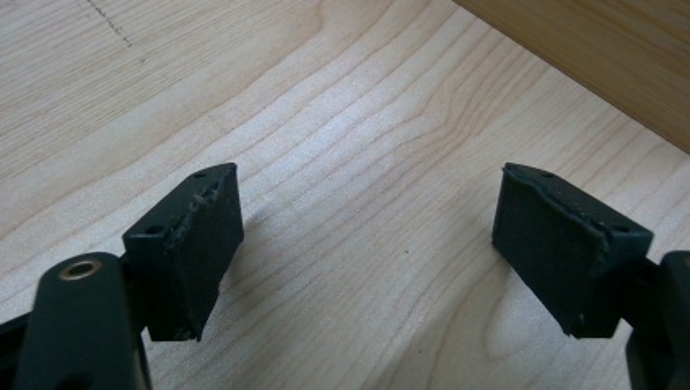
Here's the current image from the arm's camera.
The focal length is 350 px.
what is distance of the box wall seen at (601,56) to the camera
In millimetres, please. around 116 mm
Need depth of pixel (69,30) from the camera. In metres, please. around 0.136 m
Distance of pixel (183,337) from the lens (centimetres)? around 6.8 cm
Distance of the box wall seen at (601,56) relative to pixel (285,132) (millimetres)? around 108 mm
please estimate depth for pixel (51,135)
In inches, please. around 4.6 in
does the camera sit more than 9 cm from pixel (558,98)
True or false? true
